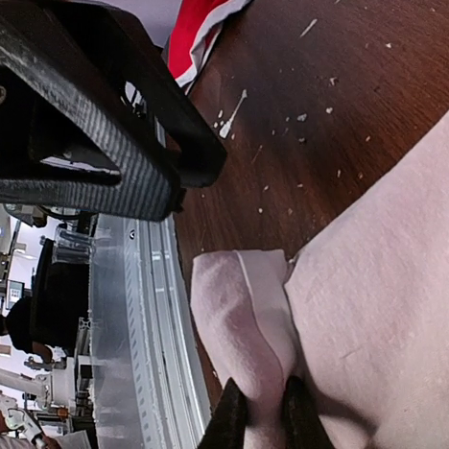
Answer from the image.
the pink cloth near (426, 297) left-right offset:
3.1 centimeters right.
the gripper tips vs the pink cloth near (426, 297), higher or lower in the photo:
Lower.
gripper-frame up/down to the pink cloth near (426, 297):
4.9 centimeters up.
